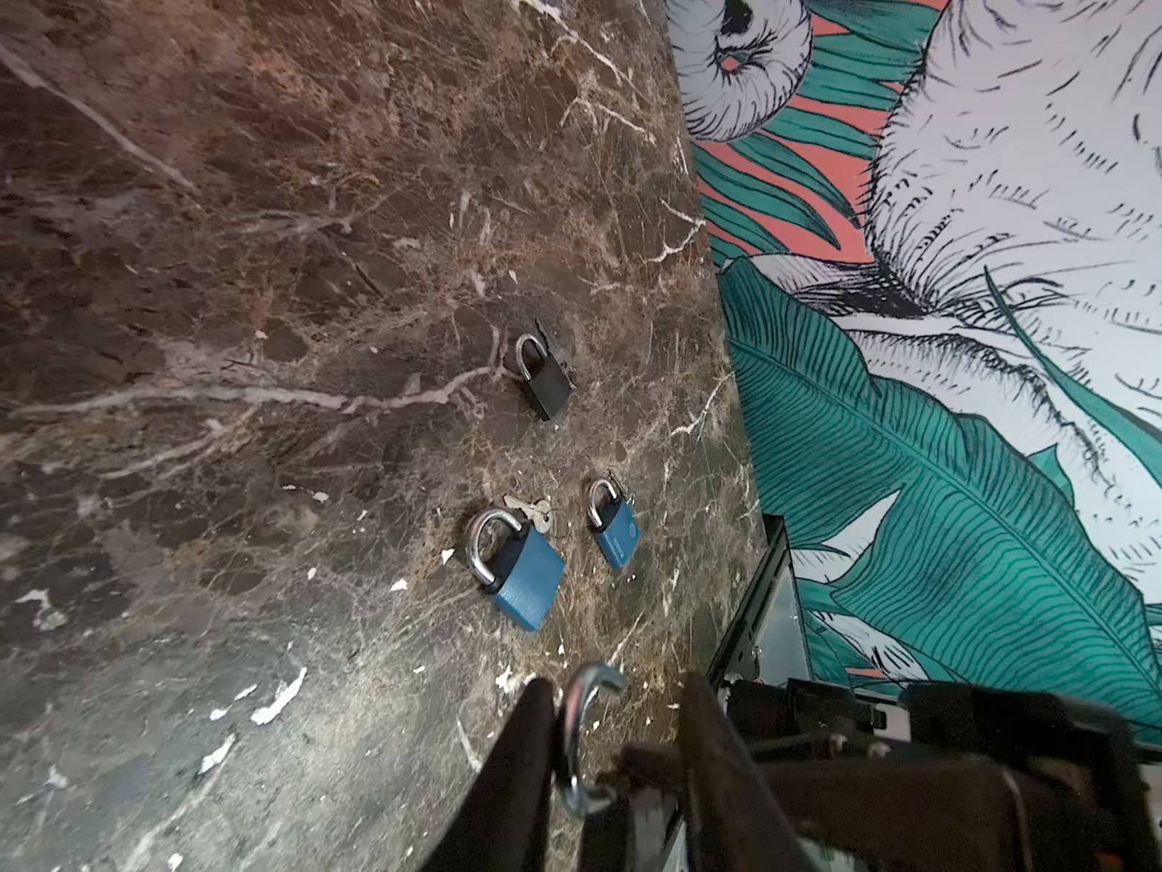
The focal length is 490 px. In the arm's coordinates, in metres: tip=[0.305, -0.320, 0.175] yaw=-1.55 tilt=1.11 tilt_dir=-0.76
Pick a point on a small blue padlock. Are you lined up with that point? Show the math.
Small blue padlock: at (520, 583)
Going straight down, the gripper lands at: (251, 627)
Error right in the picture ≈ 0.122 m
Error up in the picture ≈ 0.007 m
Picture right, in the arm's axes = (cos(yaw), sin(yaw)) = (cos(-1.55), sin(-1.55)) = (0.021, -1.000)
Picture up, in the arm's axes = (-sin(yaw), cos(yaw)) = (1.000, 0.021)
Move = error right × picture right + error up × picture up = 0.122 × (0.021, -1.000) + 0.007 × (1.000, 0.021) = (0.010, -0.122) m
Goal = tip + move = (0.305, -0.320) + (0.010, -0.122) = (0.315, -0.442) m
Distance to move = √(0.010² + (-0.122)²) = 0.122 m
Lined up (within 0.02 m)? 0.122 ≥ 0.02, so no
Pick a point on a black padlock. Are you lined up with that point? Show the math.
Black padlock: at (545, 386)
Going straight down, the gripper lands at: (251, 627)
Error right in the picture ≈ 0.138 m
Error up in the picture ≈ 0.118 m
Picture right, in the arm's axes = (cos(yaw), sin(yaw)) = (cos(-1.55), sin(-1.55)) = (0.021, -1.000)
Picture up, in the arm's axes = (-sin(yaw), cos(yaw)) = (1.000, 0.021)
Move = error right × picture right + error up × picture up = 0.138 × (0.021, -1.000) + 0.118 × (1.000, 0.021) = (0.121, -0.136) m
Goal = tip + move = (0.305, -0.320) + (0.121, -0.136) = (0.426, -0.456) m
Distance to move = √(0.121² + (-0.136)²) = 0.182 m
Lined up (within 0.02 m)? 0.182 ≥ 0.02, so no
